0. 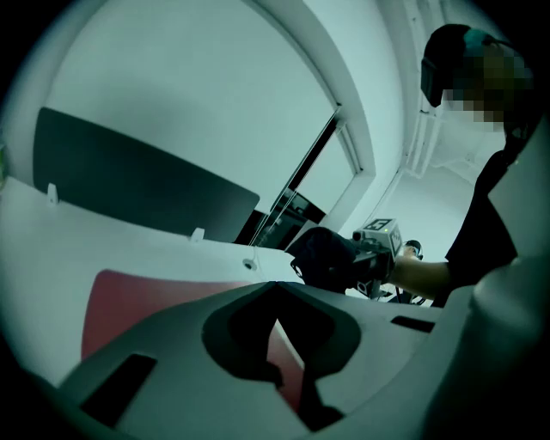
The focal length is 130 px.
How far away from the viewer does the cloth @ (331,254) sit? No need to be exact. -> 19 centimeters.
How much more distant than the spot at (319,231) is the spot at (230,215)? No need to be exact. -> 24 centimeters.
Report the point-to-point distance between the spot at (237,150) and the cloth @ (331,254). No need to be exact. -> 51 centimeters.
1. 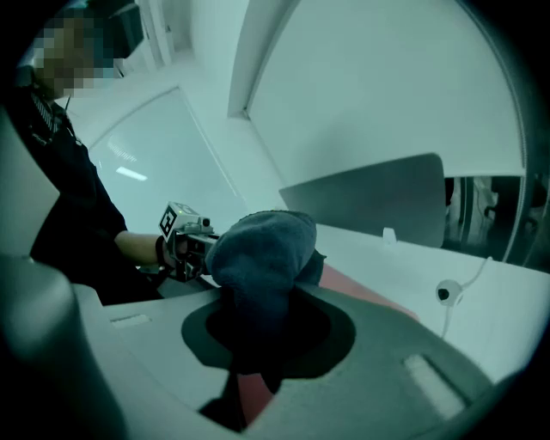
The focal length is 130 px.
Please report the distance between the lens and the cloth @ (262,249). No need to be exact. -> 9 centimeters.
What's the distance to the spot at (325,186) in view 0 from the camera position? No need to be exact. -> 103 centimeters.
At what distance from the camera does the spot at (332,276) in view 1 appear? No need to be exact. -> 35 centimeters.
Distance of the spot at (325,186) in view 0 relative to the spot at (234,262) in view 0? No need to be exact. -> 92 centimeters.
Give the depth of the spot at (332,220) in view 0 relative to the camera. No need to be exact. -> 127 centimeters.
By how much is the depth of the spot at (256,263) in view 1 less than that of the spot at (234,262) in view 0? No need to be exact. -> 36 centimeters.
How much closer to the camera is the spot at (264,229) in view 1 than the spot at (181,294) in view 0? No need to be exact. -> 14 centimeters.
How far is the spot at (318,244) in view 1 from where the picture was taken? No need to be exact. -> 52 centimeters.
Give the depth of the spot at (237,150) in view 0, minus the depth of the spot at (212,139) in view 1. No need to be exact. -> -36 centimeters.
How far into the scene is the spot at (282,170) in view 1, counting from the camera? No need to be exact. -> 93 centimeters.
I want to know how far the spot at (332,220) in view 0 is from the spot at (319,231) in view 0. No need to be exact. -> 118 centimeters.
